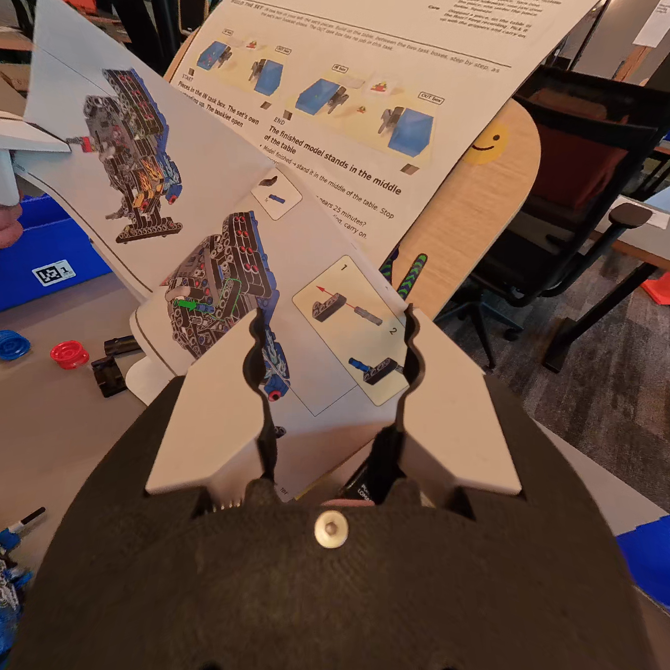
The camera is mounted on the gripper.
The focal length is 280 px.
Query: quick q: the blue wheel at pixel (12, 344) under 0.23m from the cam?
Result: no
Query: What's the distance to the open booklet at pixel (308, 326) from the camera position? I need it in m.
Result: 0.147m
Query: How far does the blue bin at pixel (43, 261) lie from the point of view of this shot? I need it in m.
Result: 0.388m
Query: please estimate depth for the red wheel at pixel (68, 353)
I need it in m.
Result: 0.346m
Query: Which sits closer to the camera, the grey table at pixel (54, 435) or the spot at pixel (196, 190), in this frame?
Result: the spot at pixel (196, 190)
